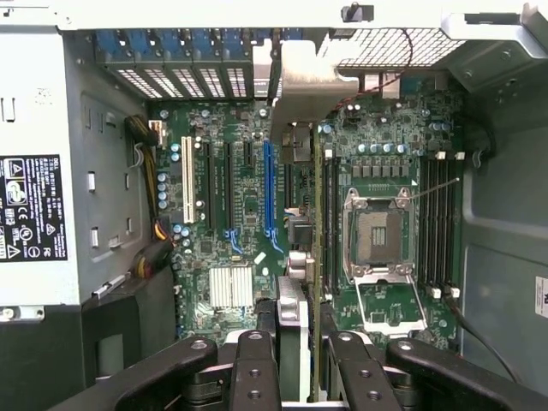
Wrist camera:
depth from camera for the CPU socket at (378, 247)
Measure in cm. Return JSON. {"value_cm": 35.8}
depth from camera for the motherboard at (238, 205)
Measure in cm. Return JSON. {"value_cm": 35.1}
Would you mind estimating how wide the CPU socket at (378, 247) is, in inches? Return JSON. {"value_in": 2.9}
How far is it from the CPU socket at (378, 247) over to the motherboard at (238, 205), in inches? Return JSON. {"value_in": 6.1}
